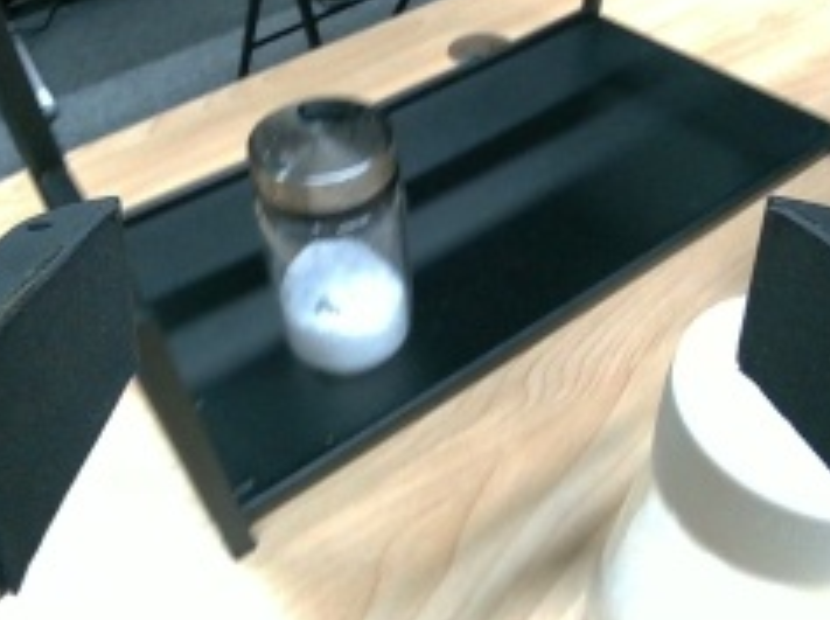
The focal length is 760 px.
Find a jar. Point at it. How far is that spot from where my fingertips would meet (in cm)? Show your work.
Where the fingertips would meet: at (445, 249), depth ≈ 11.2 cm
Jar: at (330, 236), depth ≈ 27.3 cm
Ahead = object depth − fingertip depth = 27.3 − 11.2 = 16.1 cm
Right of the fingertips ≈ -2.7 cm
Down from the fingertips ≈ -0.2 cm
Distance = √(ahead² + right² + down²) = √(16.1² + (-2.7)² + (-0.2)²) = 16.3 cm
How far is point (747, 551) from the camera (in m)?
0.16
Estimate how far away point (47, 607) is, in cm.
24.8
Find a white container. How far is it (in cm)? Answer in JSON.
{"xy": [733, 513], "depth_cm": 15.6}
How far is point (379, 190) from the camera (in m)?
0.27
